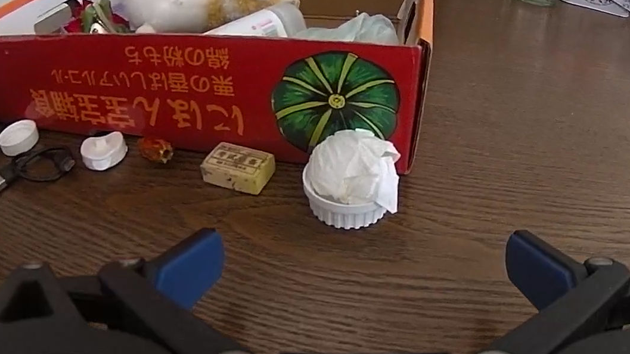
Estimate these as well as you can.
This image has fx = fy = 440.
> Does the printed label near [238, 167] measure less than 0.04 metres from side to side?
yes
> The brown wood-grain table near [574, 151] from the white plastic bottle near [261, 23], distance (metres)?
0.20 metres
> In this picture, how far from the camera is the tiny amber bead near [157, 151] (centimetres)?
21 centimetres
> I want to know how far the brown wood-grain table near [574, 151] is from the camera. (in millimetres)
251 millimetres
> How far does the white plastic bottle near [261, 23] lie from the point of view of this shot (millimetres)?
243 millimetres
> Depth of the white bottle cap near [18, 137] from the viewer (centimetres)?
22 centimetres
